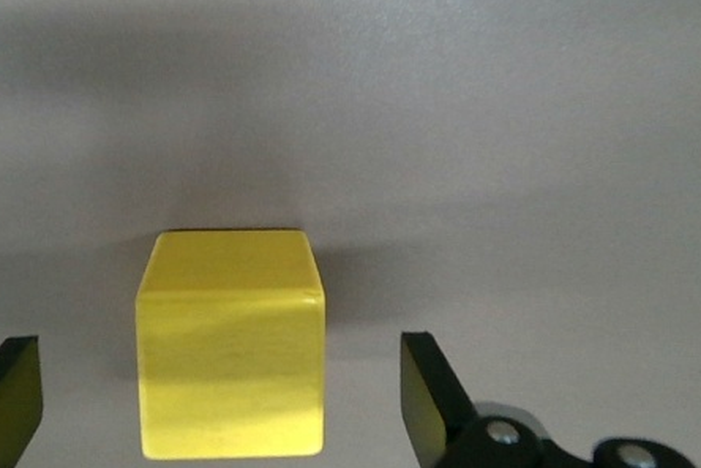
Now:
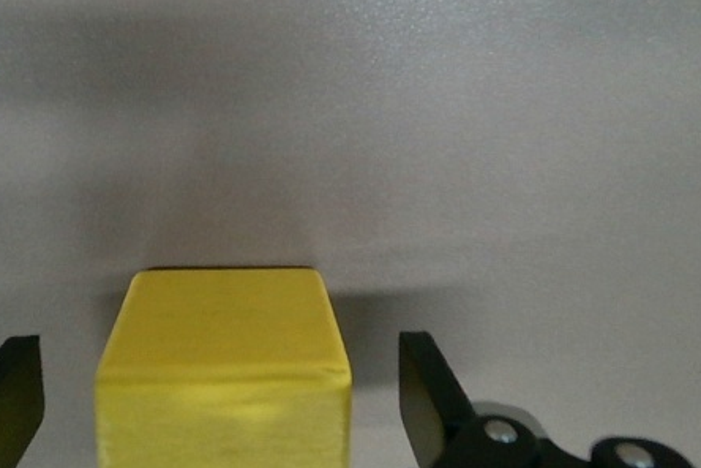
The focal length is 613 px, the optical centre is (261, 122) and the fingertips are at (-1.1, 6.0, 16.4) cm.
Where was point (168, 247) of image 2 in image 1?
[185, 212]
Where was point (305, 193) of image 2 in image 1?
[295, 169]
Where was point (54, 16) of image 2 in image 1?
[94, 27]
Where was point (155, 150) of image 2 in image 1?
[175, 136]
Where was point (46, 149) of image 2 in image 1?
[88, 135]
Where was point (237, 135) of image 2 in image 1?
[240, 123]
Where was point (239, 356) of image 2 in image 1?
[242, 285]
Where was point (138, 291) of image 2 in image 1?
[162, 246]
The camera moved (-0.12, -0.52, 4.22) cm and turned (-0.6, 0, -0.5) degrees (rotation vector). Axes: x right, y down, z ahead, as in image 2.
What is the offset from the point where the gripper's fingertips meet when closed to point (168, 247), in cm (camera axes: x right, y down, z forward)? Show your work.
Same point in image 1: (185, 212)
Lens distortion: small
With the camera's turn undone = (185, 212) rotated by (0.6, 0, 0.5) degrees = (184, 205)
Shift in y = 205 − 247 = -42 px
Pixels from centre = 205 − 122 = 83 px
Depth = (focal length × move down − pixels from centre × move ahead) ÷ shift = (613 × (-0.52) − 83 × 4.22) ÷ (-42) = (-318.76 − 350.26) ÷ (-42) = -669.02 ÷ (-42) = 15.9 cm
Right of the camera = (x − centre x) × depth ÷ focal length = (168 − 261) × 15.9 ÷ 613 = -2.4 cm
Down from the camera = (y − centre y) × depth ÷ focal length = (247 − 122) × 15.9 ÷ 613 = 3.2 cm
From the fingertips = (right, down, depth) − fingertips = (-2.4, 3.2, 15.9) − (-1.1, 6.0, 16.4) = (-1.3, -2.8, -0.5) cm
Would closing now pinch that exact spot? no
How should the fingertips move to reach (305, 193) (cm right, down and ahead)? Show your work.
Same point in image 1: (295, 169)
Lens distortion: small
With the camera's turn undone = (295, 169) rotated by (0.6, 0, 0.5) degrees = (295, 163)
Shift in y = 163 − 193 = -30 px
Pixels from centre = 163 − 122 = 41 px
Depth = (focal length × move down − pixels from centre × move ahead) ÷ shift = (613 × (-0.52) − 41 × 4.22) ÷ (-30) = (-318.76 − 173.02) ÷ (-30) = -491.78 ÷ (-30) = 16.4 cm
Right of the camera = (x − centre x) × depth ÷ focal length = (305 − 261) × 16.4 ÷ 613 = 1.2 cm
Down from the camera = (y − centre y) × depth ÷ focal length = (193 − 122) × 16.4 ÷ 613 = 1.9 cm
From the fingertips = (right, down, depth) − fingertips = (1.2, 1.9, 16.4) − (-1.1, 6.0, 16.4) = (2.3, -4.1, 0.0) cm
Would closing now pinch that exact spot? no
